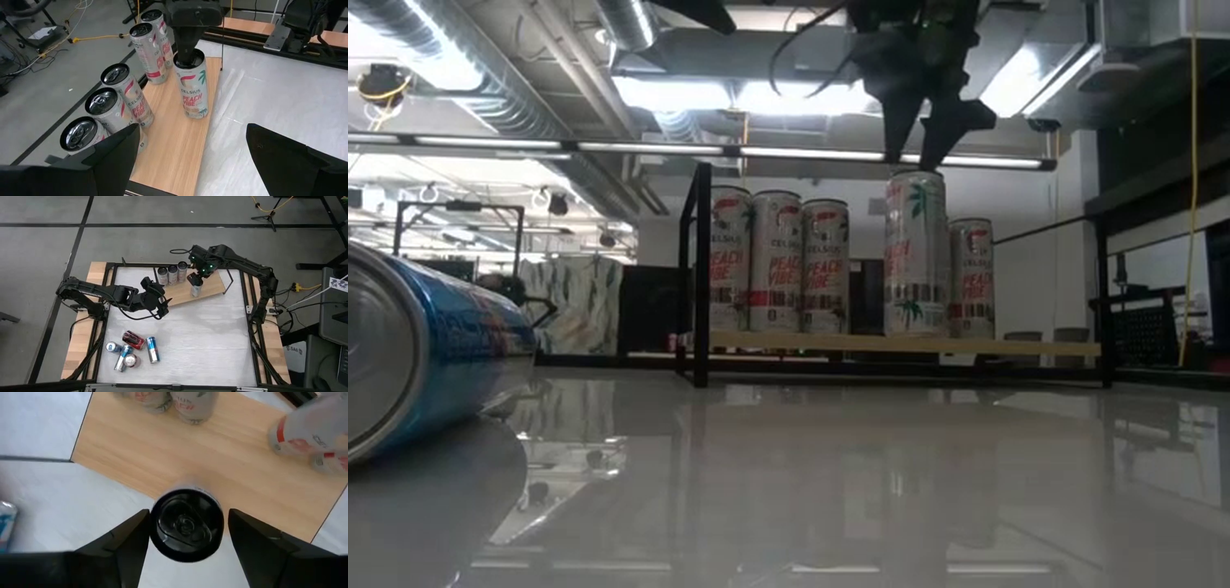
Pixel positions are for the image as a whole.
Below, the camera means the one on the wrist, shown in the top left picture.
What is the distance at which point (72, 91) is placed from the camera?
75.19 inches

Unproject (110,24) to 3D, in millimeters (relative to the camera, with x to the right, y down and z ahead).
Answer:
(-1030, -1186, 2773)

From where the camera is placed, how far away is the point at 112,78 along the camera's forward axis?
1.007 ft

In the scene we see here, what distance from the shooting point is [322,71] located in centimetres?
47.5

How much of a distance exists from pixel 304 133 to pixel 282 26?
1.304 ft

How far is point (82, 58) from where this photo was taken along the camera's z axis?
7.563ft

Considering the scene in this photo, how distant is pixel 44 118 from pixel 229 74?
1921 mm

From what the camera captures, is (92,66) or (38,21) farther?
(38,21)

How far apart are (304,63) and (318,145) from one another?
0.26 meters

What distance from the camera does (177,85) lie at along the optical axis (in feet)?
1.57

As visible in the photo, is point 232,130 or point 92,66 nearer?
point 232,130

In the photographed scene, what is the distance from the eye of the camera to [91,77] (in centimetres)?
200.5

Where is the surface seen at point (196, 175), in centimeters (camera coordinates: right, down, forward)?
(4.0, 14.3, 32.8)

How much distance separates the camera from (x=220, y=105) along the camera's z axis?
0.47 meters

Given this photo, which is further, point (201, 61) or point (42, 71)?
point (42, 71)

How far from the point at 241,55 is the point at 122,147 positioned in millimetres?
572

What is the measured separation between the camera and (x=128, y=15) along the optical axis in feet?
9.40

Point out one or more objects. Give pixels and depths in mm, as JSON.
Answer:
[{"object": "tall white canned beverage", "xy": [191, 86], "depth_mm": 318}]
